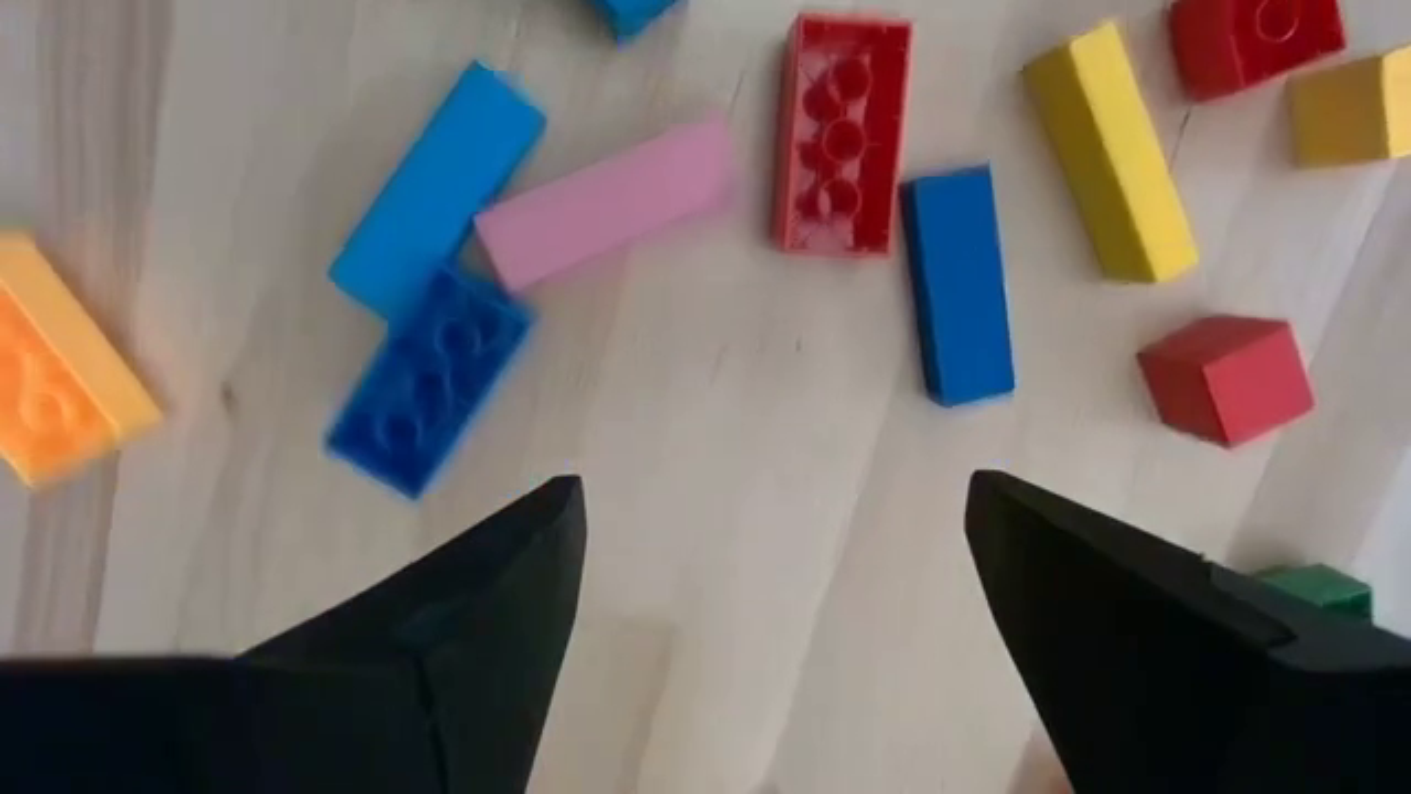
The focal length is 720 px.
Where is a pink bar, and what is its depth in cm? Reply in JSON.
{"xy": [664, 184], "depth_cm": 20.6}
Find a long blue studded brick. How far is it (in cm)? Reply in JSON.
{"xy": [481, 133], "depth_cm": 19.9}
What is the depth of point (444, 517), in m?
0.235
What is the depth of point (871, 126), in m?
0.201
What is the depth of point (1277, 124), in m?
0.228
